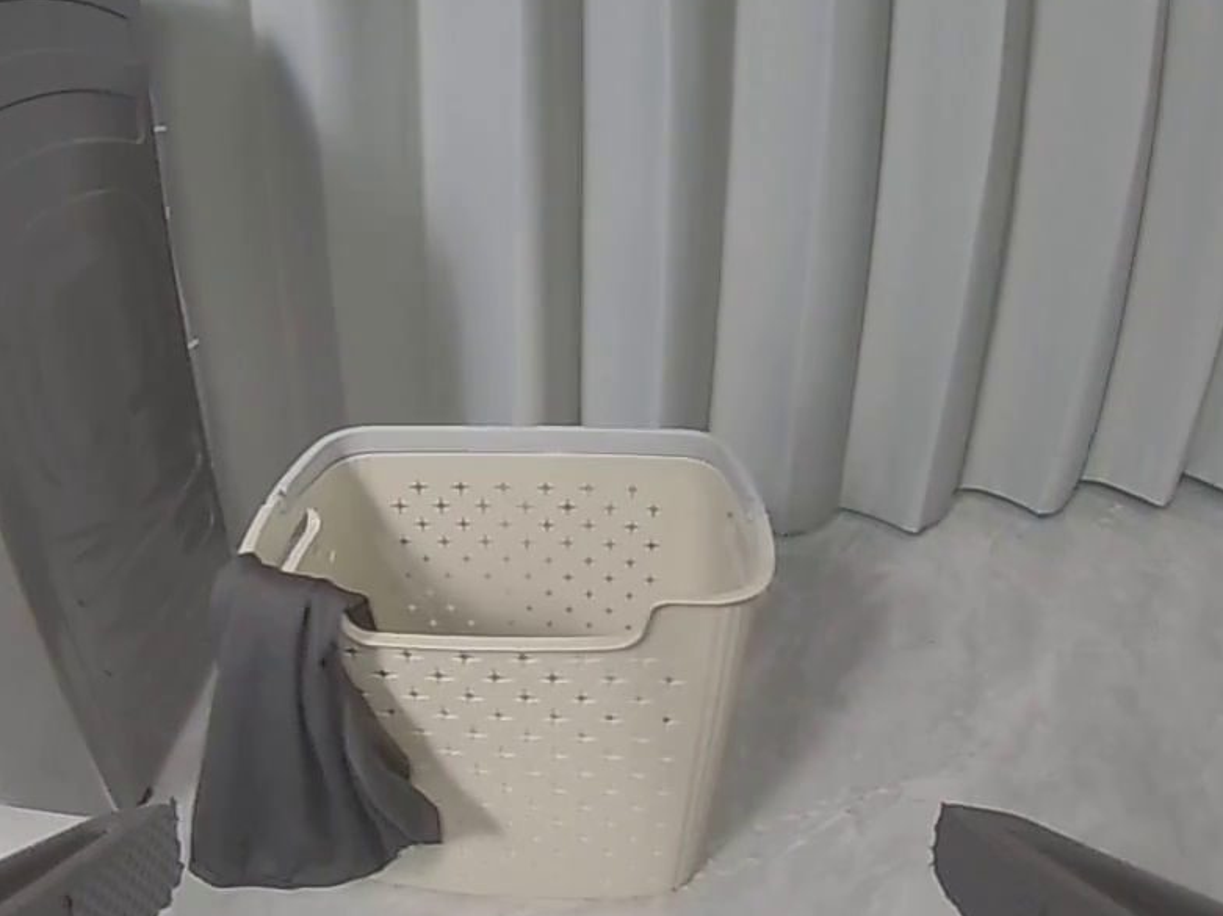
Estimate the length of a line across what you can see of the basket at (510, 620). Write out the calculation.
True size ≈ 42.1 cm
Opposite edges: (510, 429), (510, 896)
Size in pixels = 896 - 429 = 467 px
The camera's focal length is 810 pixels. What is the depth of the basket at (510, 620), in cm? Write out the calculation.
Depth = focal length × true size / size in pixels = 810 × 42.1 / 467 = 73.0 cm
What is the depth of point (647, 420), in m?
1.09
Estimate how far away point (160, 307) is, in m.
0.83
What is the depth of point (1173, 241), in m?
1.01
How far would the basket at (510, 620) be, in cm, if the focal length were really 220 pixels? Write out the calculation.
Depth = focal length × true size / size in pixels = 220 × 42.1 / 467 = 19.8 cm
